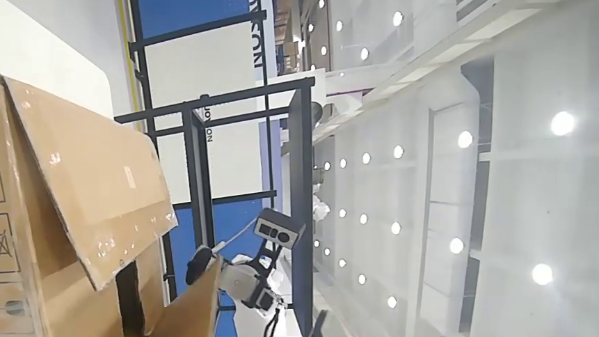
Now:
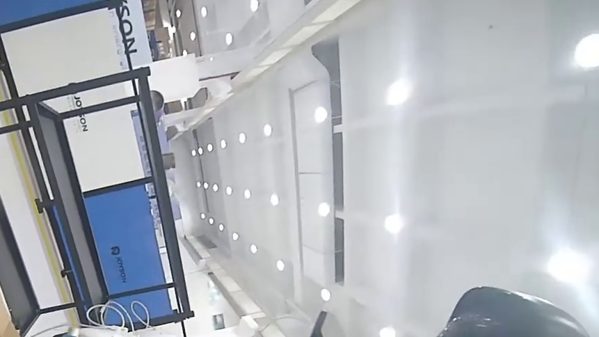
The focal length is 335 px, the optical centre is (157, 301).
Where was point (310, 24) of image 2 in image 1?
[463, 42]
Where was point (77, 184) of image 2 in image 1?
[208, 191]
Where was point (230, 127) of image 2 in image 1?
[354, 146]
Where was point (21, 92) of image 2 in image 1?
[155, 103]
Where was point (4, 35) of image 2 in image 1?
[147, 48]
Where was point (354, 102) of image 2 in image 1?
[508, 129]
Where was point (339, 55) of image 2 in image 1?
[494, 76]
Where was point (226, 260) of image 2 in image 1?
[328, 287]
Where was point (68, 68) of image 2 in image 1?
[201, 81]
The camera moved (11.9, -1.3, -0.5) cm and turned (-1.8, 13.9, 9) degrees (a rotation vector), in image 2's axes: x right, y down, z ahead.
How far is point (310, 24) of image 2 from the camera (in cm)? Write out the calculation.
In image 1: (463, 42)
Lens distortion: too large to triangulate
Depth by eye ≈ 352.4 cm
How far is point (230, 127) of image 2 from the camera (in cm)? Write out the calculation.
In image 1: (354, 146)
Lens distortion: too large to triangulate
Depth by eye ≈ 581.4 cm
